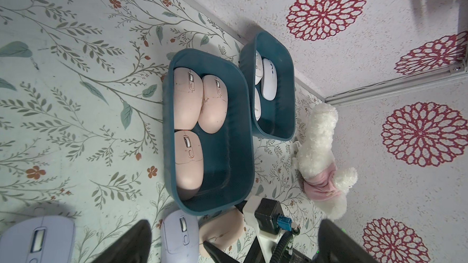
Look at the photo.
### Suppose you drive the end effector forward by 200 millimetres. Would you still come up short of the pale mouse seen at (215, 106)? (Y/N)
Y

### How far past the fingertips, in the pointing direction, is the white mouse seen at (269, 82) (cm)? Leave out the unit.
43.0

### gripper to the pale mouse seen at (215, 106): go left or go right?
left

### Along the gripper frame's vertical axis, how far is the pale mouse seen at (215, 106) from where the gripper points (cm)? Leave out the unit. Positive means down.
3.3

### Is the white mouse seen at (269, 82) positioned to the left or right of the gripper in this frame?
right

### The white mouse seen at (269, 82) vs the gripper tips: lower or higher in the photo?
higher

